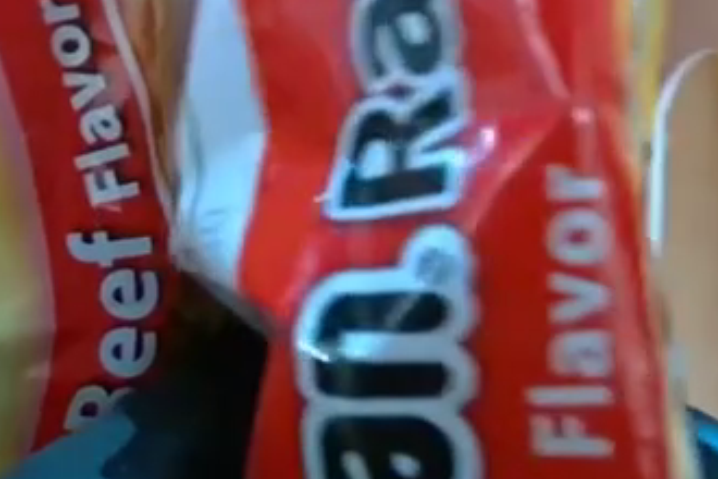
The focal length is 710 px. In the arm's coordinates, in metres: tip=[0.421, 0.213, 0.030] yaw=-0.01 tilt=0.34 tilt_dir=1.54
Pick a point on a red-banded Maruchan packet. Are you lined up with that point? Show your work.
Red-banded Maruchan packet: at (405, 203)
Going straight down, the gripper lands at: (373, 341)
Error right in the picture ≈ -0.002 m
Error up in the picture ≈ 0.020 m
Picture right, in the arm's axes = (cos(yaw), sin(yaw)) = (cos(-0.01), sin(-0.01)) = (1.000, -0.010)
Picture up, in the arm's axes = (-sin(yaw), cos(yaw)) = (0.010, 1.000)
Move = error right × picture right + error up × picture up = -0.002 × (1.000, -0.010) + 0.020 × (0.010, 1.000) = (-0.002, 0.020) m
Goal = tip + move = (0.421, 0.213) + (-0.002, 0.020) = (0.419, 0.233) m
Length of the move = √((-0.002)² + 0.020²) = 0.02010 m
Lined up (within 0.02 m)? 0.02010 ≥ 0.02, so no
